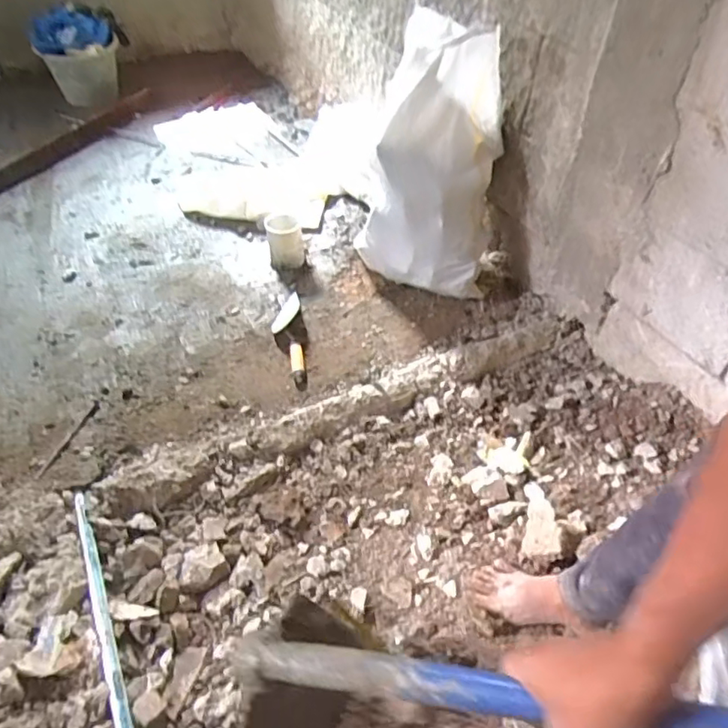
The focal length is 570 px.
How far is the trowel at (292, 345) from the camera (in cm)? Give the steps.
Endpoints: (290, 293), (299, 391)
Actual span ≈ 22.2 cm
Apparent span = √((299 - 290)² + (391 - 293)²) = 98 px
Distance = focal length × actual span / apparent span = 570 × 22.2 / 98 = 129.1 cm
